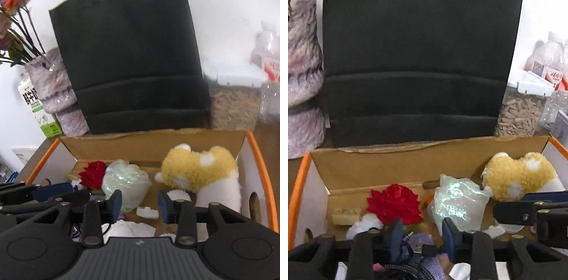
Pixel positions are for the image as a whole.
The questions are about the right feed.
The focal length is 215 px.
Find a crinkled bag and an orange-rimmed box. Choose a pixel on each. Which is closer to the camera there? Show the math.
Crinkled bag: at (459, 204), depth ~ 19.2 cm
Orange-rimmed box: at (295, 195), depth ~ 16.4 cm
Depths: 16.4 < 19.2
Answer: orange-rimmed box
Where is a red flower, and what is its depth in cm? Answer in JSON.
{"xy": [394, 206], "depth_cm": 21.2}
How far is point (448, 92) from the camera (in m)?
0.29
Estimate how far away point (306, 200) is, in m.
0.18
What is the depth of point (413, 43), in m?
0.23
